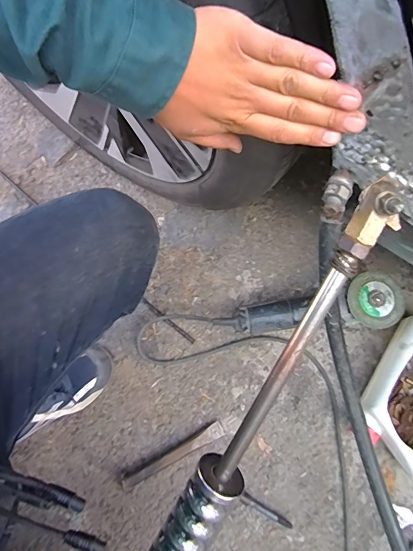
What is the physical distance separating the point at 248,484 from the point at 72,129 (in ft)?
2.335

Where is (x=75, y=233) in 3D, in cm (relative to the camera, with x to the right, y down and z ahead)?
(-14.5, -5.0, 43.7)

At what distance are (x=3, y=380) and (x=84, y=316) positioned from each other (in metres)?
0.101

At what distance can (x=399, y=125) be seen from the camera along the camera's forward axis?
266 millimetres

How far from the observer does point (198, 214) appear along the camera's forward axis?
2.579 feet

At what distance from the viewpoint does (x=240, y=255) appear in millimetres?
772

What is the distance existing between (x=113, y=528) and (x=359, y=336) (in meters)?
0.523

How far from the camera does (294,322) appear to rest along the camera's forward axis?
26.27 inches

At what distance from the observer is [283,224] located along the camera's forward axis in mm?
790

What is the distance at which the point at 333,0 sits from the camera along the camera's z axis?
0.697ft

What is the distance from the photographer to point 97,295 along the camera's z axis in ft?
1.488

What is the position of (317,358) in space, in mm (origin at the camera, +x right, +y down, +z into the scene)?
(205, 145, 704)

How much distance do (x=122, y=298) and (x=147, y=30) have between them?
31.1 centimetres

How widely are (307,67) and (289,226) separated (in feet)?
1.805

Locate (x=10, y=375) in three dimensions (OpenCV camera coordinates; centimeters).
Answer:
(-20.7, 10.3, 43.9)

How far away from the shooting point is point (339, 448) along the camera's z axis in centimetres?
66.7

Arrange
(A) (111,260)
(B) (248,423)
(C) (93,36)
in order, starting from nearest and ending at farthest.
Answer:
(C) (93,36) → (B) (248,423) → (A) (111,260)

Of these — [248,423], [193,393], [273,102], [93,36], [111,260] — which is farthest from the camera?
[193,393]

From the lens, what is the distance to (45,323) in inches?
17.29

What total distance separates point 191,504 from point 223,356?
1.289 feet

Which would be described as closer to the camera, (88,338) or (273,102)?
(273,102)

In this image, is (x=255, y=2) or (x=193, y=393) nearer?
(x=255, y=2)

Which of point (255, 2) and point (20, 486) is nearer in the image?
point (255, 2)
